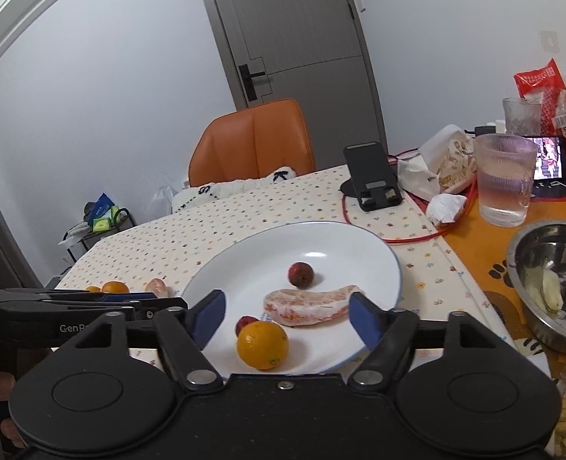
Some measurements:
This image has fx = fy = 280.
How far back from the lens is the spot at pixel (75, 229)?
1.75 m
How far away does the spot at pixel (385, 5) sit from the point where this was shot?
0.99 m
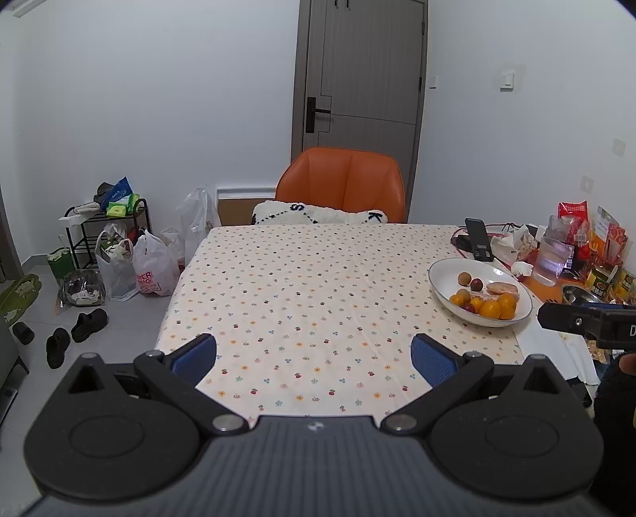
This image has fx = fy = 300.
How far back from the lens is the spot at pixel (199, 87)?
1.51 m
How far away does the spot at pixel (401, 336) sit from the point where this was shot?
0.41 m
